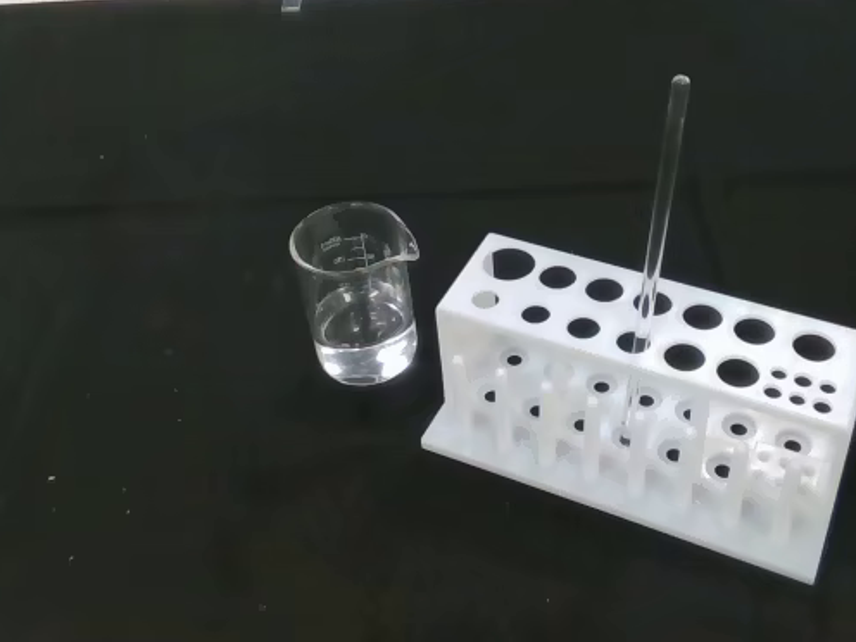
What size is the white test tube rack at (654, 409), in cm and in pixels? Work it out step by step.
Real span ≈ 22.7 cm
Opposite edges: (439, 343), (844, 460)
Apparent span = √((844 - 439)² + (460 - 343)²) = 422 px
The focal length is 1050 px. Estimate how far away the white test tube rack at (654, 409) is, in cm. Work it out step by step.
Depth = focal length · real span / apparent span = 1050 · 22.7 / 422 = 56.5 cm
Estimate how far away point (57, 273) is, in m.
0.750
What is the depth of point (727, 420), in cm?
54.8
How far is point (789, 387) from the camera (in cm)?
53.5
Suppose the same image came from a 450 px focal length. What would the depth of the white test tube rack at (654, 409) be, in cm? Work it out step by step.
Depth = focal length · real span / apparent span = 450 · 22.7 / 422 = 24.2 cm
